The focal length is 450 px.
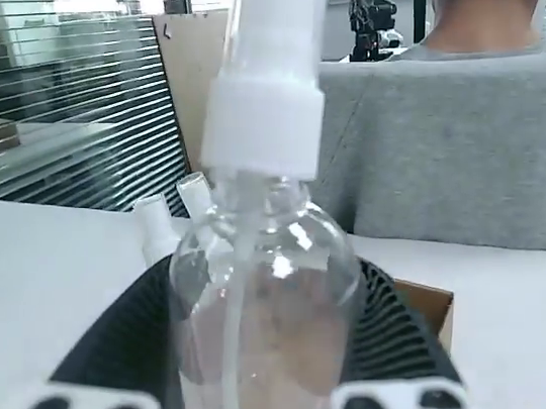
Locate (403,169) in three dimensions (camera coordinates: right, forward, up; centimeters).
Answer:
(14.1, 49.0, 3.8)

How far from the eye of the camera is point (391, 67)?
458 mm

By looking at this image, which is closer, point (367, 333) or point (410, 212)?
point (367, 333)

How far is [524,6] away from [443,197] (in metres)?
0.221

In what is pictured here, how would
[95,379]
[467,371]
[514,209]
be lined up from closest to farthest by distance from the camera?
[95,379] < [467,371] < [514,209]

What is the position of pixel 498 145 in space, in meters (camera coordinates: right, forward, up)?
(0.222, 0.447, 0.058)

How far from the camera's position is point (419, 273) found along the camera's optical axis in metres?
0.478

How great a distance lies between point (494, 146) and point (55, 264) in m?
0.485

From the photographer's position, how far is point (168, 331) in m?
0.098

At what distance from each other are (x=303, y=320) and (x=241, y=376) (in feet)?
0.058

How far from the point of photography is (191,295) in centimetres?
9.7

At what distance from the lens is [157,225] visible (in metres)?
0.246

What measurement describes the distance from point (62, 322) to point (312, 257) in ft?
1.311

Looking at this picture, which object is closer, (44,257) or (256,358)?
(256,358)

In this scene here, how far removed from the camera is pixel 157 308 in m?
0.101

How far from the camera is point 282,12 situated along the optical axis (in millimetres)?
87

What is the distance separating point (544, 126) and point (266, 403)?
1.430ft

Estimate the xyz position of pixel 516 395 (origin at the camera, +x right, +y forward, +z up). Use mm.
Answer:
(169, 320, -133)

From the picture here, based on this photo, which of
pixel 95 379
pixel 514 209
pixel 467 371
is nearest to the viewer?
pixel 95 379

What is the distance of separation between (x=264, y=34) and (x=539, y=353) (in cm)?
37.4

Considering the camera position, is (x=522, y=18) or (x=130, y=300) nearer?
(x=130, y=300)

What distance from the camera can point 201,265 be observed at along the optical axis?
0.097 m

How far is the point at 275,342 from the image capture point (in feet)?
0.315
